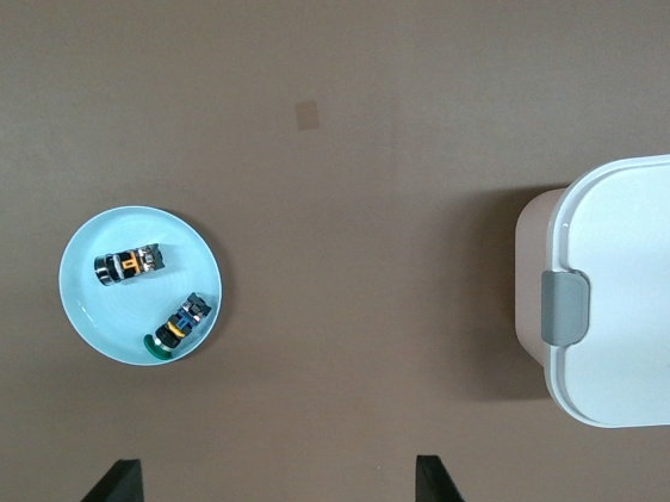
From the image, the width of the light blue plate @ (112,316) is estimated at 18.3 centimetres.
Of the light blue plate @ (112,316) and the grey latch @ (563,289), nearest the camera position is the grey latch.
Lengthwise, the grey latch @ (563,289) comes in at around 6.3 centimetres.
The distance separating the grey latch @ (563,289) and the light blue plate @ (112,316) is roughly 47.4 centimetres.
